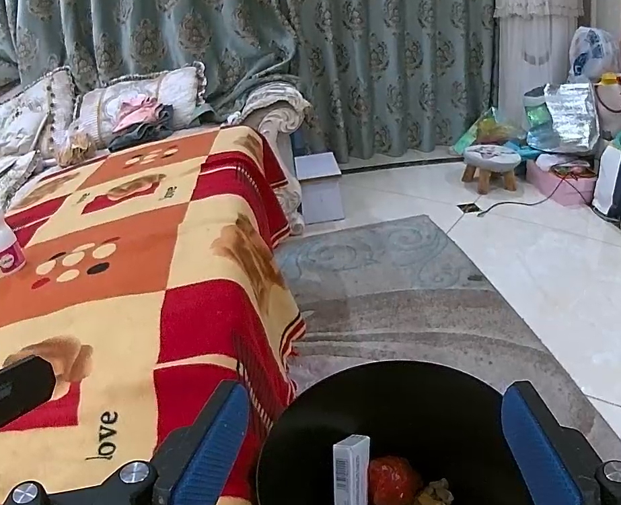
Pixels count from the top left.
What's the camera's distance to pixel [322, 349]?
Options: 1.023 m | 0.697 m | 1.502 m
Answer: 1.023 m
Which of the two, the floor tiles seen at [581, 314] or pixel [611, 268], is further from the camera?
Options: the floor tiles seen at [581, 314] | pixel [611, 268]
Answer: pixel [611, 268]
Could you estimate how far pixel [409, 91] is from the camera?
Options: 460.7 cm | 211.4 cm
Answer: 211.4 cm
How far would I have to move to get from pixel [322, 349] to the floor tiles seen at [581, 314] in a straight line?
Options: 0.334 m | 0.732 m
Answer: 0.732 m
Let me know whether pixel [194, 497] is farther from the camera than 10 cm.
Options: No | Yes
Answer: No
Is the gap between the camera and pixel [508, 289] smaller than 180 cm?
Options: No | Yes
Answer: Yes
